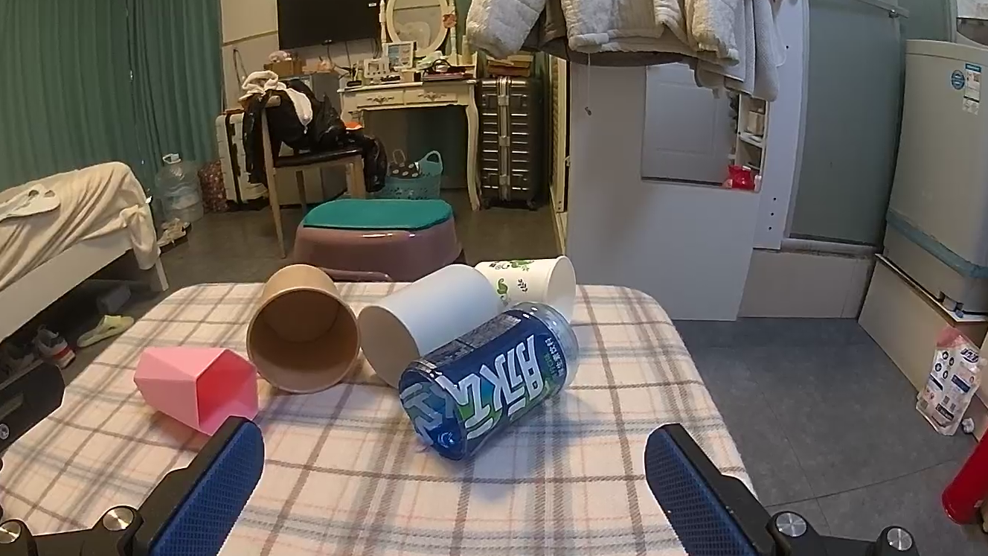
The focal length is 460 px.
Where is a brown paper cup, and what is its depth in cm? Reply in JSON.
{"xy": [303, 328], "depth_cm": 39.9}
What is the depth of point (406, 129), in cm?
254.4
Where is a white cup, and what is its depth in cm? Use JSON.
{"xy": [429, 319], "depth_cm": 32.8}
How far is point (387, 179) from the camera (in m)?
1.944
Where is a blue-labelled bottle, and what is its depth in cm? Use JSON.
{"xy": [491, 382], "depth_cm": 25.9}
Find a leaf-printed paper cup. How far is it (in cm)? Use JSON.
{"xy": [536, 278], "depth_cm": 37.5}
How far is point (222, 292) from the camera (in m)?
0.510
